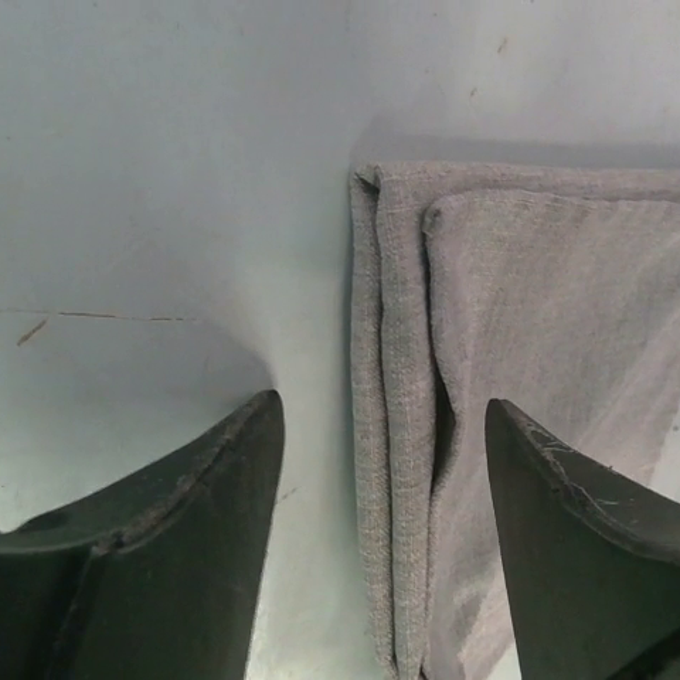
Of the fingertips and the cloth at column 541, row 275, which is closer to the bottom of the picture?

the fingertips

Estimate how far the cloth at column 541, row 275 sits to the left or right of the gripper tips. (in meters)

0.053 meters right

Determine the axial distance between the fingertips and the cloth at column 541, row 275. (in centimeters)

6.2 centimeters

